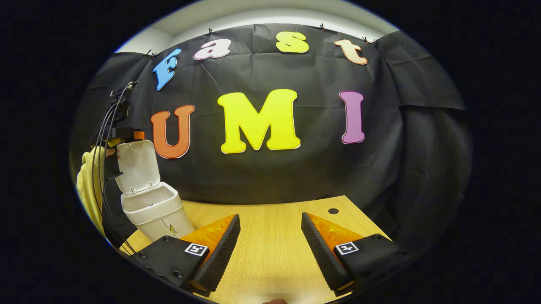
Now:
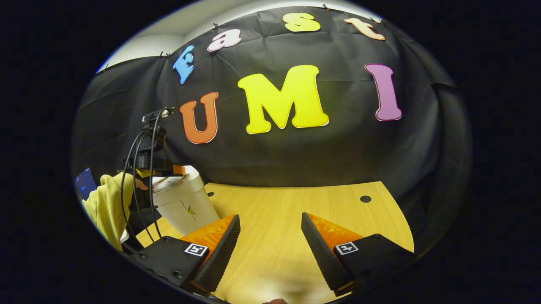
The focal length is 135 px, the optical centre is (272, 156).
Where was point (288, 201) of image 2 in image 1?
[262, 215]
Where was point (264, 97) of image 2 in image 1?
[242, 117]
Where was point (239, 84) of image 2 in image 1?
[219, 101]
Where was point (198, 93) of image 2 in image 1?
[173, 103]
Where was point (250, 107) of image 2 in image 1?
[226, 127]
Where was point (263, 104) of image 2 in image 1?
[240, 124]
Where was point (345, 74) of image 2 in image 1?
[320, 100]
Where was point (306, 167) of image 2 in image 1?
[276, 185]
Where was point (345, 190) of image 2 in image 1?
[313, 204]
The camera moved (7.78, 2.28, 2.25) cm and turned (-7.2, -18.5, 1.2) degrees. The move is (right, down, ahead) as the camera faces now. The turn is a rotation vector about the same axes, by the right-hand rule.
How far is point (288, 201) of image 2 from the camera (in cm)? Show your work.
Same point in image 1: (262, 215)
Lens distortion: too large to triangulate
Depth ≈ 59.6 cm
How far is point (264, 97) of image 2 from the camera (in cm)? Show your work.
Same point in image 1: (242, 117)
Lens distortion: too large to triangulate
Depth ≈ 53.5 cm
